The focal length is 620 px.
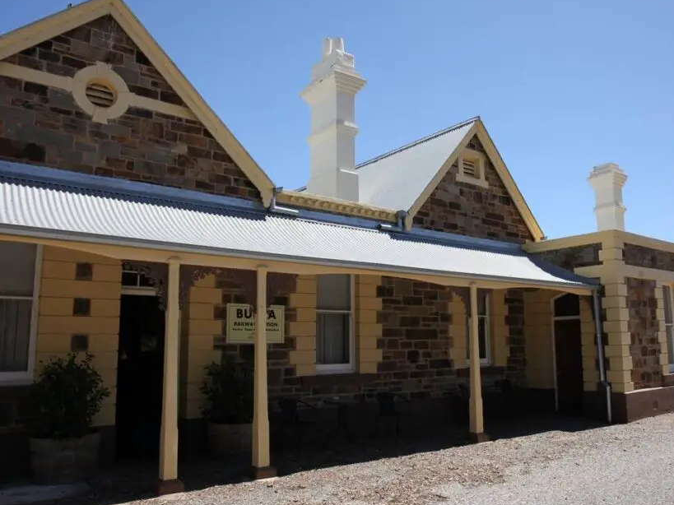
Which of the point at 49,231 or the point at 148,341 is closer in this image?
the point at 49,231

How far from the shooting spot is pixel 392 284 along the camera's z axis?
34.5ft

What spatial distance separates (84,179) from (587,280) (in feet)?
27.4

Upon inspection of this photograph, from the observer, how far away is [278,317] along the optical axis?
29.9ft

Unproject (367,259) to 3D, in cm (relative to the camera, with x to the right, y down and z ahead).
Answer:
(39, 9, 800)

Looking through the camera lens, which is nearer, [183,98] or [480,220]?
[183,98]

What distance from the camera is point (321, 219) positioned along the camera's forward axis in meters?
9.69

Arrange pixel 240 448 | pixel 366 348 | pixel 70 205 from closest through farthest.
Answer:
pixel 70 205 → pixel 240 448 → pixel 366 348

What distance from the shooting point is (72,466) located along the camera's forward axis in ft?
22.0

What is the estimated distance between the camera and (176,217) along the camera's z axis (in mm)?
7472

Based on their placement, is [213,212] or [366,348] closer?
[213,212]

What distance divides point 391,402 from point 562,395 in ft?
14.4

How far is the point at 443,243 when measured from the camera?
10826 millimetres

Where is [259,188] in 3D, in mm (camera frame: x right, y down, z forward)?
(-1107, -916, 9035)

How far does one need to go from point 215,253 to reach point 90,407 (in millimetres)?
2400

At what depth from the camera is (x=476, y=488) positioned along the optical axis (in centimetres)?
629

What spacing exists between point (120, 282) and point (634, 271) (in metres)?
8.88

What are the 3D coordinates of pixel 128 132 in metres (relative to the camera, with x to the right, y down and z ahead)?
(-2.62, -1.51, 8.03)

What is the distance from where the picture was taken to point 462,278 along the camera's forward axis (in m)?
8.80

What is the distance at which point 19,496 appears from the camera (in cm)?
606

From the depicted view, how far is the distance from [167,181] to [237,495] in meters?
4.11

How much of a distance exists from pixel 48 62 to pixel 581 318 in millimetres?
9496

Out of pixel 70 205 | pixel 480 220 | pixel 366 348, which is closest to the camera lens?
pixel 70 205
